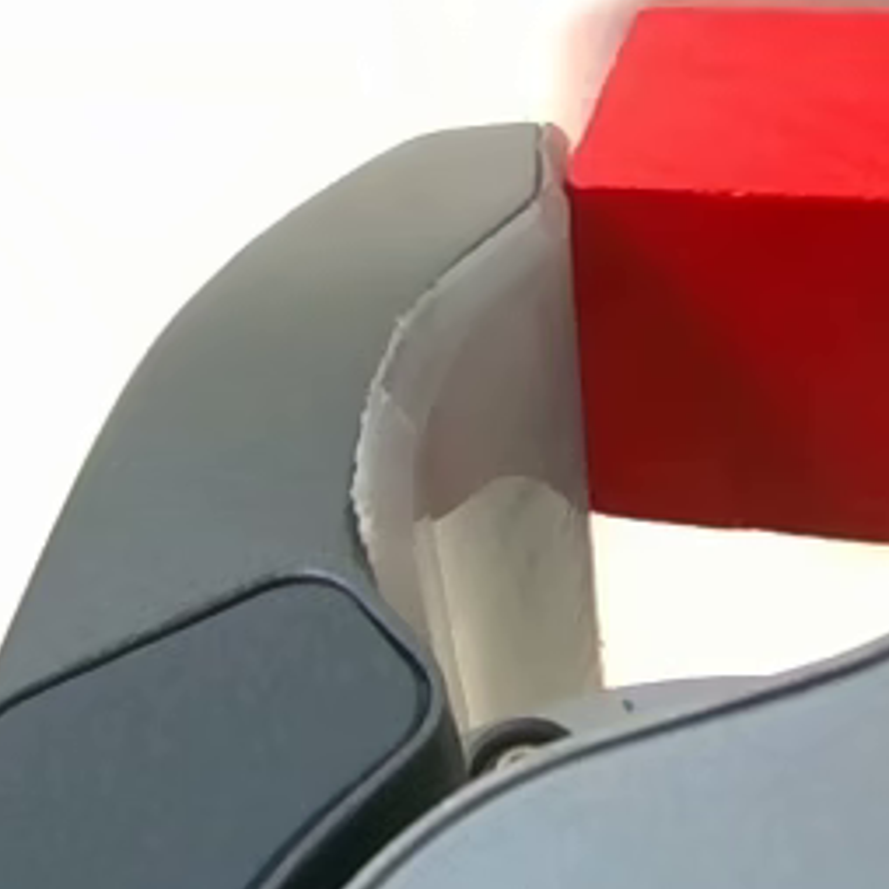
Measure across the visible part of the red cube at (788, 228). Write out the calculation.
Actual size ≈ 5.6 cm
Edges: (762, 527), (809, 7)
Apparent size = √((809 − 762)² + (527 − 7)²) = 522 px
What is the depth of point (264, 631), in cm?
7.3
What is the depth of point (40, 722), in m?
0.07
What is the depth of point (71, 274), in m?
0.20
